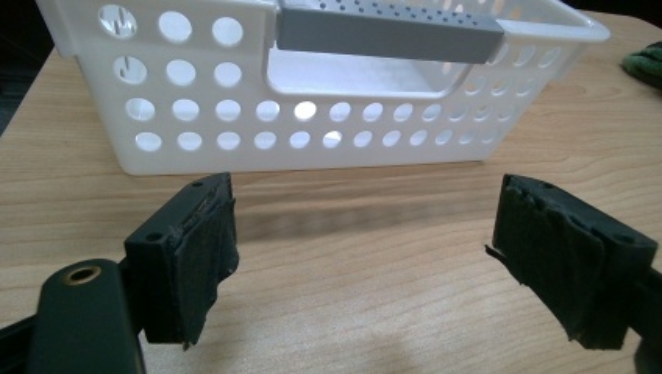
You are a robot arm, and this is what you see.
From where the camera stands, is the grey handle bar located at <386, 31> or the spot at pixel <256, 226> closer? -> The grey handle bar located at <386, 31>.
The spot at pixel <384, 198> to the grey handle bar located at <386, 31>, how far? -> 7.9 cm.
Which lies at a shorter distance from the camera: the spot at pixel <419, 41> or the spot at pixel <373, 119>? -> The spot at pixel <419, 41>.
How far is it from the spot at pixel <256, 226> over to the spot at pixel <373, 119>? -> 7.0 cm.
How far into the scene is the spot at pixel <519, 209>, counting from the camera? -> 8.5 cm.
